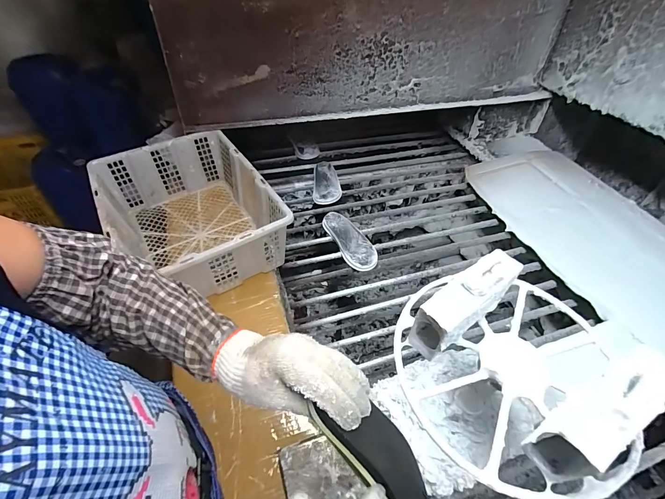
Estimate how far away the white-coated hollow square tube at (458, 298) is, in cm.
40.5
